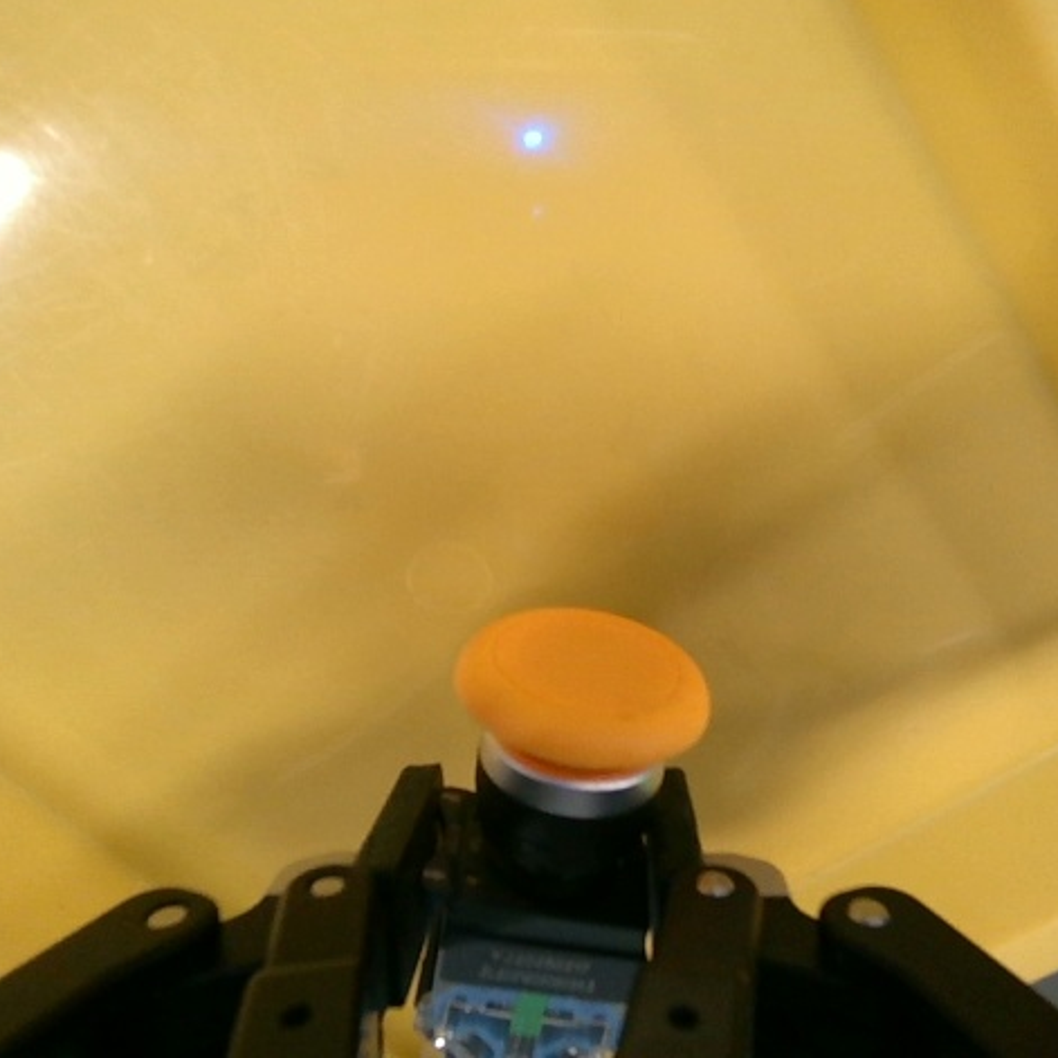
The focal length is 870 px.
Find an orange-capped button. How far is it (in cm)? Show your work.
Position in the image: (580, 688)
Edge pixels: (459, 692), (710, 692)
Span in pixels = 710 - 459 = 251 px
Real span ≈ 3.7 cm
Distance from the camera = focal length * real span / span in pixels = 870 * 3.7 / 251 = 12.8 cm
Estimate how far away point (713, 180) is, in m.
0.135
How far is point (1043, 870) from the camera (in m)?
0.179
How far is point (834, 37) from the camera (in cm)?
12.7
